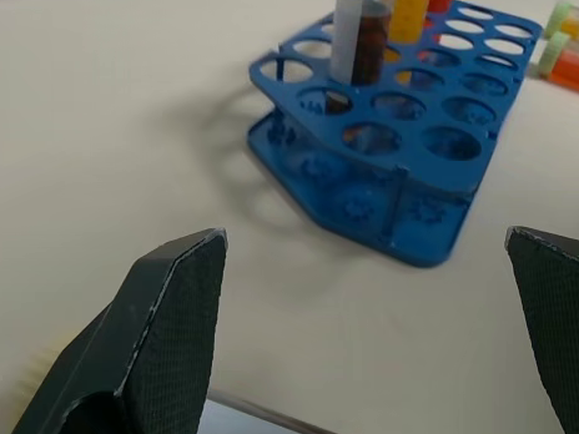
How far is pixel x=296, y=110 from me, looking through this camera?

Pixel x=296, y=110 sits about 23.1 cm away.

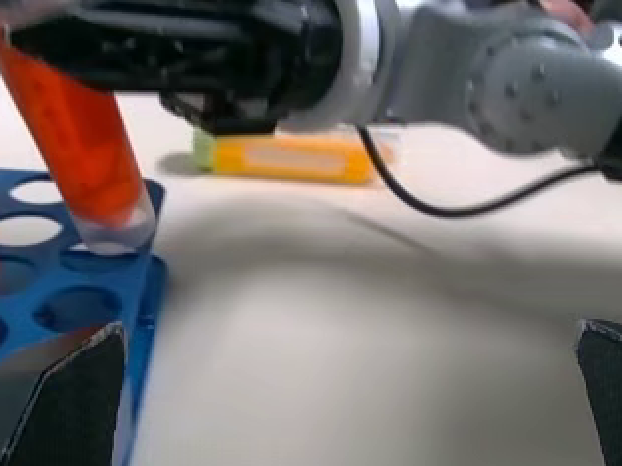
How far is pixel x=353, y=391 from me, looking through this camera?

Pixel x=353, y=391 sits about 29.5 cm away.

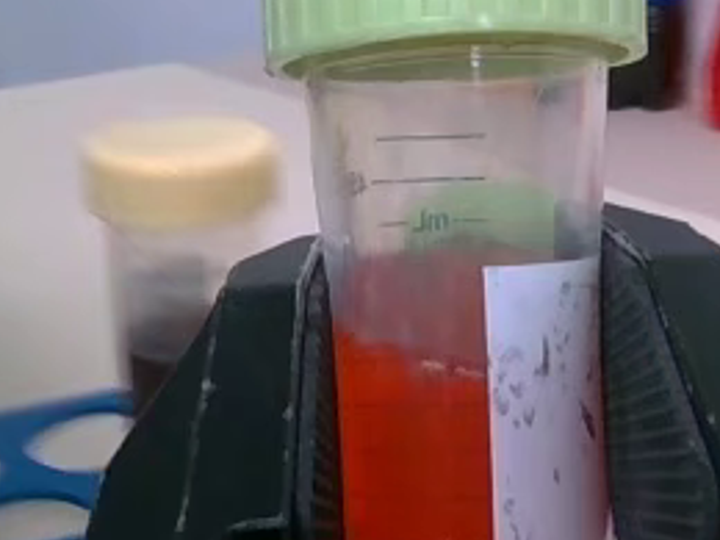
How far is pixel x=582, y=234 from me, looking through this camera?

Pixel x=582, y=234 sits about 8.9 cm away.

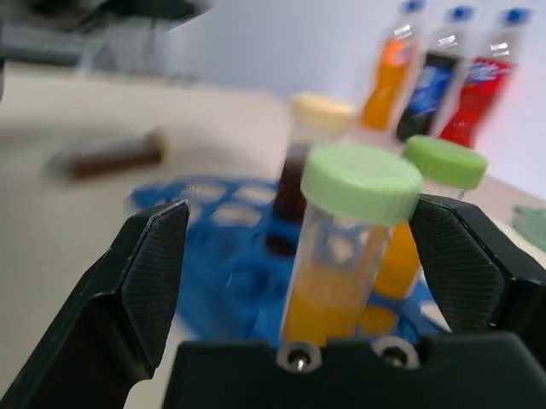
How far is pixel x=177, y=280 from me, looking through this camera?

Pixel x=177, y=280 sits about 9.0 cm away.

